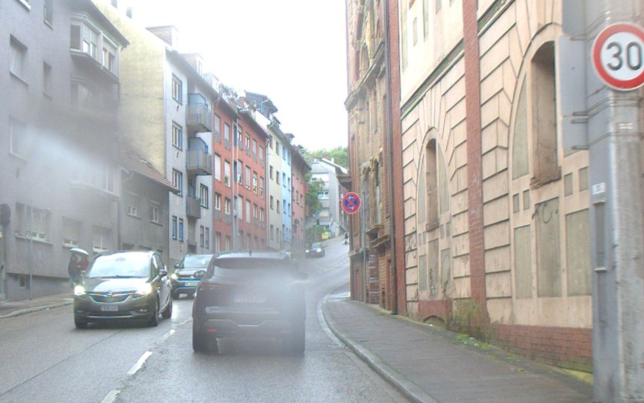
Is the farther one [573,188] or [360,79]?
[360,79]

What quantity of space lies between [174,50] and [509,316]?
45.1 meters

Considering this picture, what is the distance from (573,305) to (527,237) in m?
1.99

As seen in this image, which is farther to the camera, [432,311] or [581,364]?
[432,311]

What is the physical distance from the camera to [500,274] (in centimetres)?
1515

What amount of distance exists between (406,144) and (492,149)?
7.01 m

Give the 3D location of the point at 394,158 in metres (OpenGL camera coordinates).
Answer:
(1.73, 0.99, -23.95)

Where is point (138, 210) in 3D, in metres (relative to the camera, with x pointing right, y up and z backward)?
(-9.77, -0.44, -50.99)

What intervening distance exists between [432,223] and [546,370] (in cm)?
851

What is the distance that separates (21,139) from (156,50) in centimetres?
2297

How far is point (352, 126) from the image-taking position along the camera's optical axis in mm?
31277

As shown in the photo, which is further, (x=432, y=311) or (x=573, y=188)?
(x=432, y=311)

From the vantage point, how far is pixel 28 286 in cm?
3533

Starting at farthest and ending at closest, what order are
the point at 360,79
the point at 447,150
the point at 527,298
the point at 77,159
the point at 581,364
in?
the point at 77,159 > the point at 360,79 > the point at 447,150 > the point at 527,298 > the point at 581,364

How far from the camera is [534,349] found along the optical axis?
13.4m

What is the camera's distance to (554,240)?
12.8 m

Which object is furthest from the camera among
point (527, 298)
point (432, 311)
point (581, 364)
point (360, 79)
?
point (360, 79)

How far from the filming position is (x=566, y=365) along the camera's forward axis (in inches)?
478

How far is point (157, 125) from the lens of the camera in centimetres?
5675

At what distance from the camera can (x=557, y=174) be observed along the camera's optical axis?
12461 mm

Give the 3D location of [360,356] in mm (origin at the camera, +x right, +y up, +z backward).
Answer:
(593, -2275, -14955)

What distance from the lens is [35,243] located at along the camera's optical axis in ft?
115

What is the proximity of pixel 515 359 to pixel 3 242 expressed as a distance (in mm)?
22991
